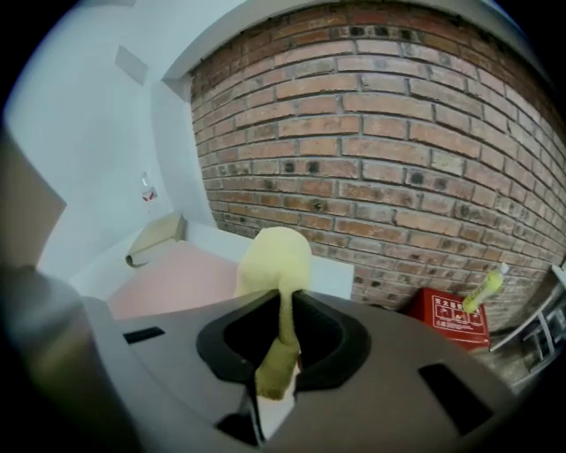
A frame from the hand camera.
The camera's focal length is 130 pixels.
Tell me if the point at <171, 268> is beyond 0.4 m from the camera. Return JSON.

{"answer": false}

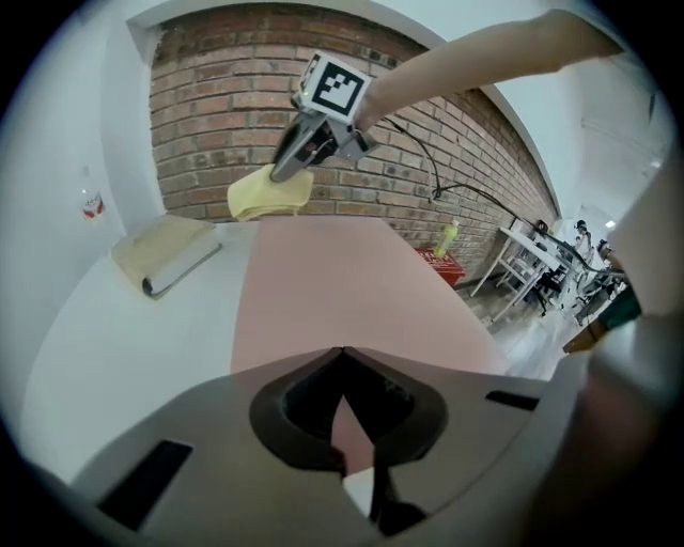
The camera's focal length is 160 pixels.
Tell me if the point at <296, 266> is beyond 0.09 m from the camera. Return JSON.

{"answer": true}

